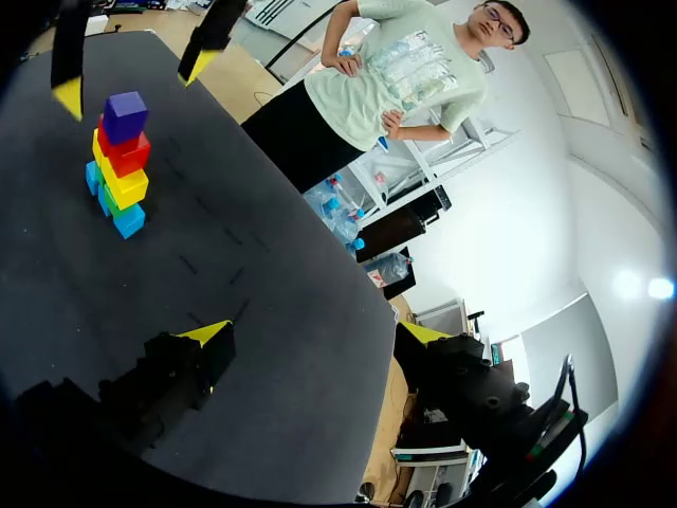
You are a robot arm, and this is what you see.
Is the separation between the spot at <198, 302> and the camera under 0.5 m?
yep

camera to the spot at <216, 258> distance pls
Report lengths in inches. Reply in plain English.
From where the picture was taken, the spot at <216, 258> is about 10.8 in away.

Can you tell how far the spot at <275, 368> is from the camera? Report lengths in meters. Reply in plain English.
The z-distance from the camera to the spot at <275, 368> is 0.266 m.

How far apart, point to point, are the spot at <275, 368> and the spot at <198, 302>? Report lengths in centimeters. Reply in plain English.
The spot at <275, 368> and the spot at <198, 302> sit about 13.5 cm from each other.

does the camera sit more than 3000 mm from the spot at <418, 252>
nope

